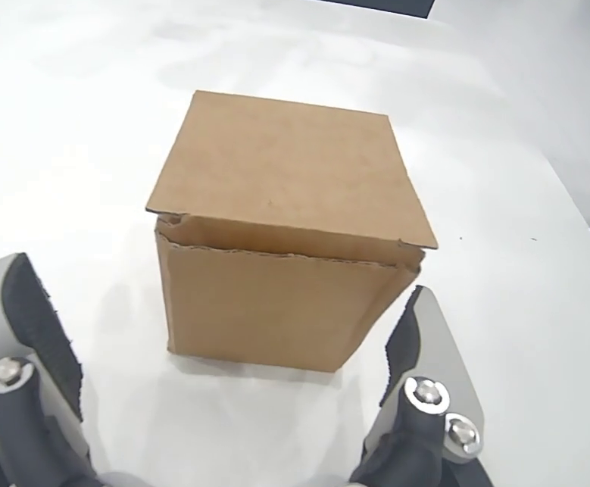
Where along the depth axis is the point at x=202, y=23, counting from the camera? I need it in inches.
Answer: 15.7 in
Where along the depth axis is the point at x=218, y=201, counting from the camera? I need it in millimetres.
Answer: 106 mm
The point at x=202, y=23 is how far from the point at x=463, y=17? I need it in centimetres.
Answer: 331.4 cm
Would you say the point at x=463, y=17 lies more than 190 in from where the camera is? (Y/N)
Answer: N
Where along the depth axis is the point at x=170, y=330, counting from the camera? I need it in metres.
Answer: 0.143 m
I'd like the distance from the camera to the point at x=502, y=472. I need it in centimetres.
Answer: 15.9 cm
